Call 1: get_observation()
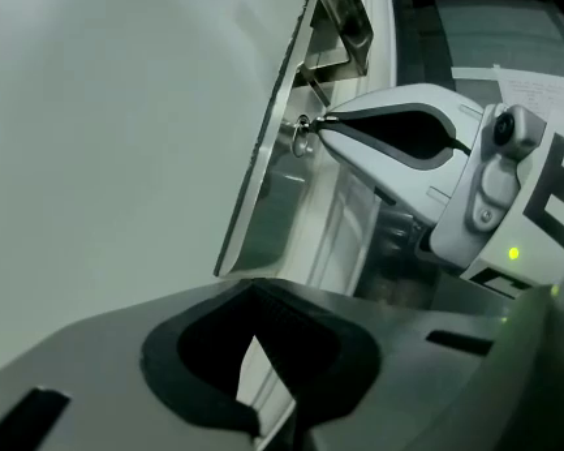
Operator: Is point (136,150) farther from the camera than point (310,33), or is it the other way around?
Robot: Point (310,33)
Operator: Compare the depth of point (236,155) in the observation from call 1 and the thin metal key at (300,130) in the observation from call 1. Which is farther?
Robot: The thin metal key at (300,130) in the observation from call 1
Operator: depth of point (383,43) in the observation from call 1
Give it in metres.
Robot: 0.225 m
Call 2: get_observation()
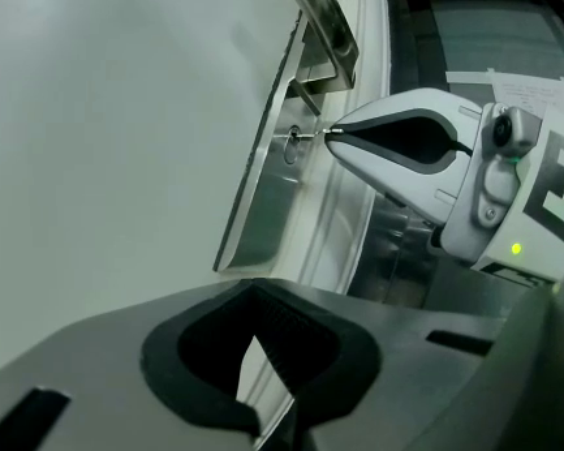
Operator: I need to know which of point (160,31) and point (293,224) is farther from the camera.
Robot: Point (293,224)
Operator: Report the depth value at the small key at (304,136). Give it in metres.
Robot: 0.184 m
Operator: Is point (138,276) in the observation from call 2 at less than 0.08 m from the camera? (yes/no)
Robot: No
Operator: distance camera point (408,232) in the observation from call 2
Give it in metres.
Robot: 0.510 m
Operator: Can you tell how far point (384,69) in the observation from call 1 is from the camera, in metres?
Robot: 0.232 m
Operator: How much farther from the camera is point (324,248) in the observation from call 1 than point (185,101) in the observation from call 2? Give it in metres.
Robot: 0.108 m
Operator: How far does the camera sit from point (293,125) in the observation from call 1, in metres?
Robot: 0.145 m
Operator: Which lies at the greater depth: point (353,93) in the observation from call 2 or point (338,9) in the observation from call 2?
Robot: Point (353,93) in the observation from call 2
